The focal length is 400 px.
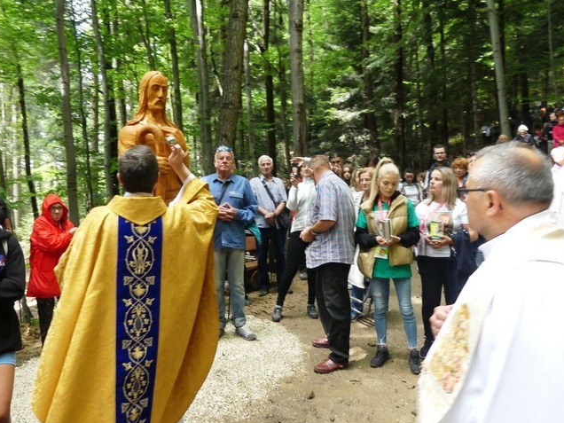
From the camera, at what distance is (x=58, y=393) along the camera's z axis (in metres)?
1.99

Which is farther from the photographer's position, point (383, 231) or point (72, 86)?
point (72, 86)

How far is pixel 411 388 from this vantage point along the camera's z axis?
4128 millimetres

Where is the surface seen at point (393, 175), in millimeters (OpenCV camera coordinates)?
(1201, -395, 4425)

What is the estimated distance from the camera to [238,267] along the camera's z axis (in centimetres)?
527

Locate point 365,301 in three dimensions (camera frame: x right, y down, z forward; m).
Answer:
(1.31, 1.41, 6.43)

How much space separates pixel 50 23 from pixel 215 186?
26.8ft

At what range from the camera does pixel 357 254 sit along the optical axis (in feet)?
16.1

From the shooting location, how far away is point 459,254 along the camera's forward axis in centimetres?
394

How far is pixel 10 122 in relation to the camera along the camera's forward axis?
62.1 ft

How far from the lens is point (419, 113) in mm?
17856

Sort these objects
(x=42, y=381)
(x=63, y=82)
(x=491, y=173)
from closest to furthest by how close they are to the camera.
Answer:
1. (x=491, y=173)
2. (x=42, y=381)
3. (x=63, y=82)

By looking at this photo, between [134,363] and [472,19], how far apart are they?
1590cm

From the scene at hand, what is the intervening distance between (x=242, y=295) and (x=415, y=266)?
550cm

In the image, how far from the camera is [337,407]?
377 centimetres

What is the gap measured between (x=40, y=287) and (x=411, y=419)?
4372 millimetres

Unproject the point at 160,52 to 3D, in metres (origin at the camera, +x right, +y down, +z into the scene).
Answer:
(-4.66, -6.11, 15.26)

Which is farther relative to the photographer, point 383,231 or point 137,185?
point 383,231

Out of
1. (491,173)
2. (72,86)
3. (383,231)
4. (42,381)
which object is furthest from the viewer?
(72,86)

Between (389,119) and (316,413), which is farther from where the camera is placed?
(389,119)

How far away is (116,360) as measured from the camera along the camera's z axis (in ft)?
7.01

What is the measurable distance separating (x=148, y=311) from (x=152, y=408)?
1.82 feet

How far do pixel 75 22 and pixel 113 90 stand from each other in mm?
1795
